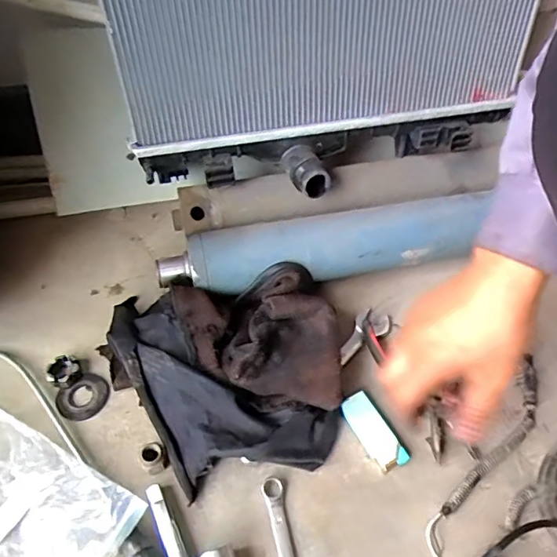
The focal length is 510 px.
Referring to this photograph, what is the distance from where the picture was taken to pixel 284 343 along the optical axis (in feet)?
1.59

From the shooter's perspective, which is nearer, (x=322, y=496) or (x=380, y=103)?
(x=322, y=496)

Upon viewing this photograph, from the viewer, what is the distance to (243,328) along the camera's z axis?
1.613 feet

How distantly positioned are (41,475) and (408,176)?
0.48m

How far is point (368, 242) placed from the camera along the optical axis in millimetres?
532

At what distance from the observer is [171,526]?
41.2cm

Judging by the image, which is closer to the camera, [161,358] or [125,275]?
[161,358]

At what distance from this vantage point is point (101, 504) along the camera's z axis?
1.357ft

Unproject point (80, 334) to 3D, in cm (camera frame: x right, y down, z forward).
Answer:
(-20.7, 5.9, 52.8)

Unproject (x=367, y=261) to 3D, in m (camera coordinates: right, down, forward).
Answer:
(0.095, -0.018, 0.540)

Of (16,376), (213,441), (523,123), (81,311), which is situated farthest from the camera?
(81,311)

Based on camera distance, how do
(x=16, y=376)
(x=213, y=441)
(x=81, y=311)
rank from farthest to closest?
(x=81, y=311) > (x=16, y=376) > (x=213, y=441)

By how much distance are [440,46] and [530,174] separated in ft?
0.74

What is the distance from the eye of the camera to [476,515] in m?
0.43

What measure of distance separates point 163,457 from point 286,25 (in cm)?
38.5

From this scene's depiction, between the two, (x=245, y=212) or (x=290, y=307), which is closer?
(x=290, y=307)

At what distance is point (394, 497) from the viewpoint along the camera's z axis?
0.44 metres

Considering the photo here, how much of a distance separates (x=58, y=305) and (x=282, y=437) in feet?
0.95

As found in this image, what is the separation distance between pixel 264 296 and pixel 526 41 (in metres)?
0.38

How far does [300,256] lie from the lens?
52.6 cm

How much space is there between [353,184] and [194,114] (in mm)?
192

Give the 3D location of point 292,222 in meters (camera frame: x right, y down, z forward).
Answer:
(0.015, -0.060, 0.546)

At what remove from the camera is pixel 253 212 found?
0.56 meters
